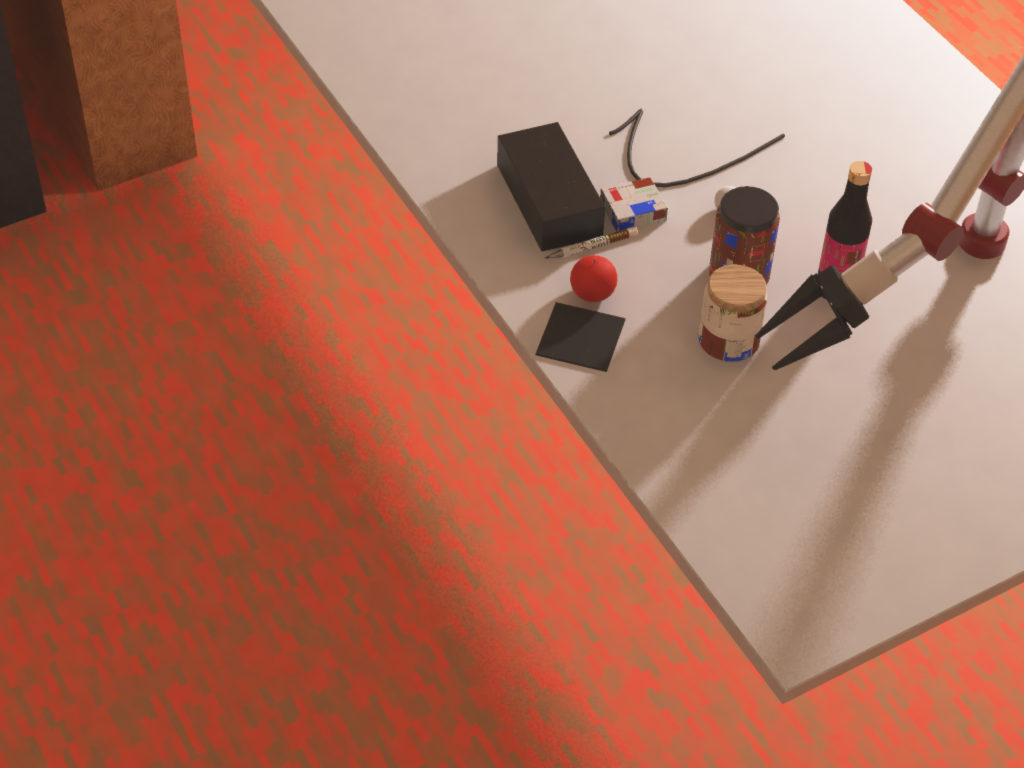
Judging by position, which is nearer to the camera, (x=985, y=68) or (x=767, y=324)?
(x=767, y=324)

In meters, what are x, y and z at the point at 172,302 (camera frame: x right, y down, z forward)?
(-0.681, -0.164, 3.939)

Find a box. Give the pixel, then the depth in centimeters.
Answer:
(634, 204), 287.4 centimeters

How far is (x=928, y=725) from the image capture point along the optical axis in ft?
10.928

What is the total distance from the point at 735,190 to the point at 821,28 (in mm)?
582

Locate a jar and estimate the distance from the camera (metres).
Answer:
[732,313], 2.638 metres

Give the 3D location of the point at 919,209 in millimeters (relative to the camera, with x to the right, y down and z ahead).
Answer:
(518, -222, 2497)

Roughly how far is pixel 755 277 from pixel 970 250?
387 mm

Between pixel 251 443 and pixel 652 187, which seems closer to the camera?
pixel 652 187

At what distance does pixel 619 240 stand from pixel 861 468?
0.515 metres

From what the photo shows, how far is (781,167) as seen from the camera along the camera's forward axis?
2973 mm

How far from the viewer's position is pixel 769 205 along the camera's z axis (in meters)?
2.718

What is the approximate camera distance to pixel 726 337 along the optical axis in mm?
2670

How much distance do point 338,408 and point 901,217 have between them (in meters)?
1.285

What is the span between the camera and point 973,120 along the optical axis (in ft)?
10.012

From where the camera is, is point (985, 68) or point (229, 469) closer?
point (229, 469)

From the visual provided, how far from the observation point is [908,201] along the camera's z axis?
9.612 feet

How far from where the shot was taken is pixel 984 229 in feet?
9.268

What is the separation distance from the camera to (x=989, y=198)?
2783mm
